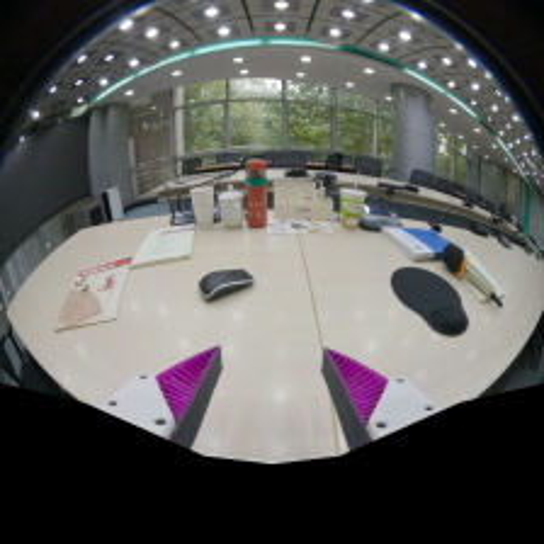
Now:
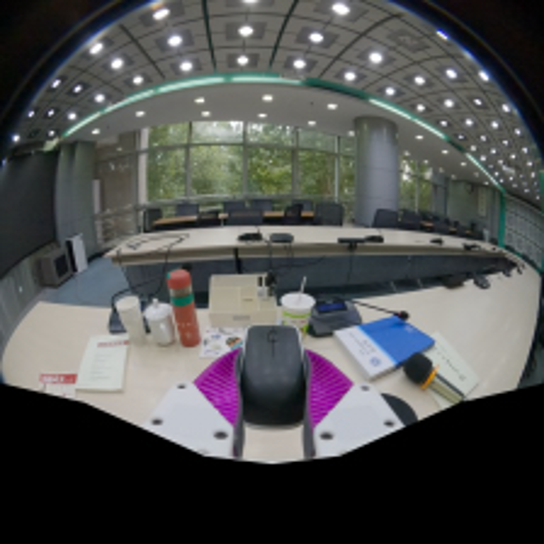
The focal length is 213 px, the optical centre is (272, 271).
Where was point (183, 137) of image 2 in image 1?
[221, 93]
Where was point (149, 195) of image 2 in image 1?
[185, 148]
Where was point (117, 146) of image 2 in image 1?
[151, 105]
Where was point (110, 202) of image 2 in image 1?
[144, 158]
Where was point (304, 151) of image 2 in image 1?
[343, 112]
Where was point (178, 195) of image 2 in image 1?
[215, 148]
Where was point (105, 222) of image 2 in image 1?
[140, 175]
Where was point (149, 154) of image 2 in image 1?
[184, 111]
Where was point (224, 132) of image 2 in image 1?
[263, 89]
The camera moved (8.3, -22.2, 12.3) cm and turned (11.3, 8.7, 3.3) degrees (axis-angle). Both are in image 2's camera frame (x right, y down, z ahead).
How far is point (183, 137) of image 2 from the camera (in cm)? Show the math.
Same point in image 1: (221, 93)
Lens distortion: too large to triangulate
Depth ≈ 416.5 cm
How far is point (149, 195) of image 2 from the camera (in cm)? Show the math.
Same point in image 1: (185, 148)
Lens distortion: too large to triangulate
Depth ≈ 455.0 cm
